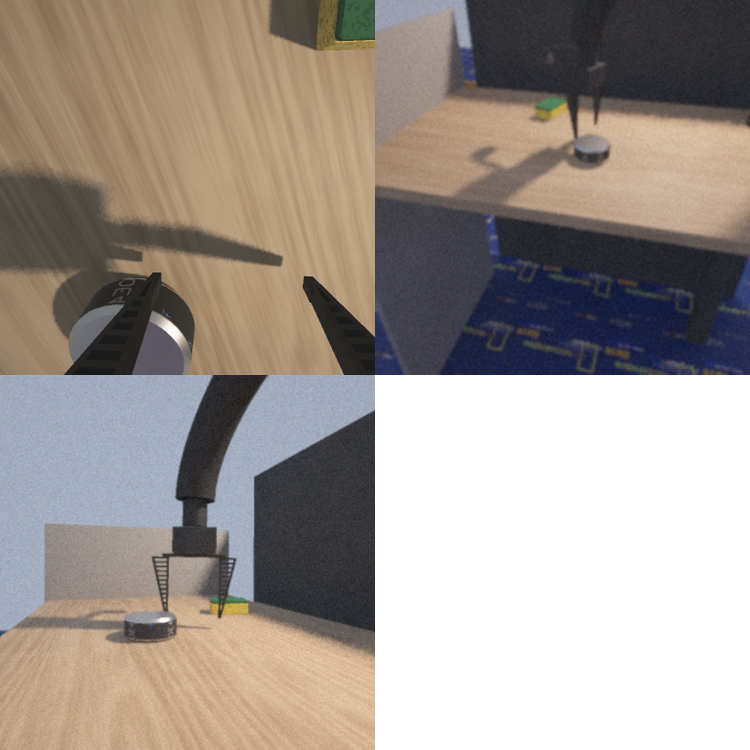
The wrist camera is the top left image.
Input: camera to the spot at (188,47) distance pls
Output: 15.1 cm
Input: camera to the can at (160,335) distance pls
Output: 17.4 cm
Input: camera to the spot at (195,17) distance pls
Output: 14.6 cm
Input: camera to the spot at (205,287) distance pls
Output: 20.0 cm
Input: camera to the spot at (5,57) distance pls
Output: 16.6 cm
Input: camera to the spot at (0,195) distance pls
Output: 19.6 cm
